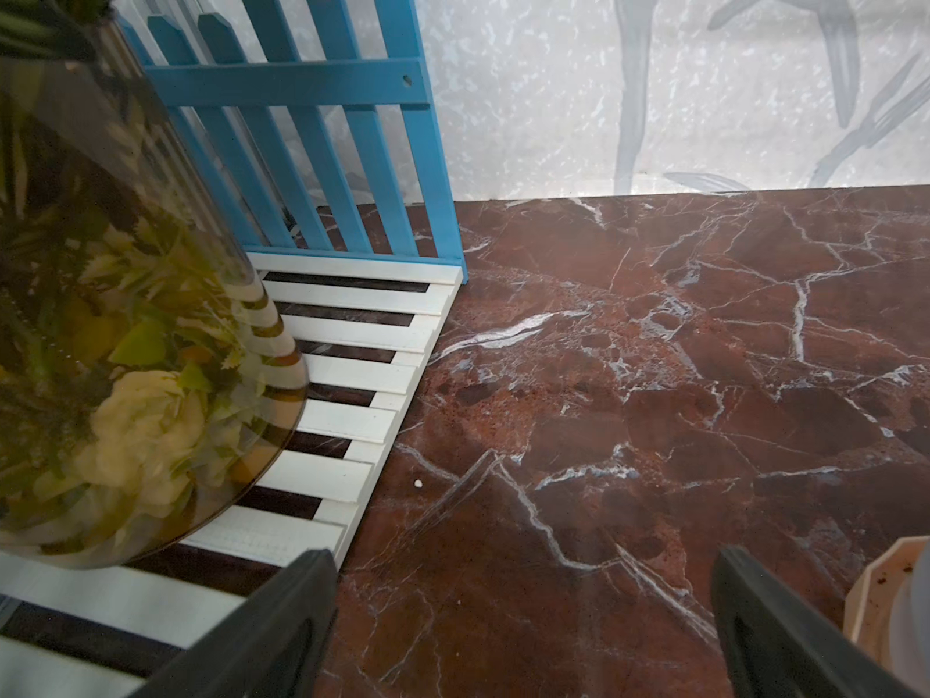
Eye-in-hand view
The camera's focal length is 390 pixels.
| the blue-and-white slatted stand at 163,609 left/right from fingers | 0.150m left |
| forward TCP travel left to the blue-and-white slatted stand at 163,609 | 0.038m |
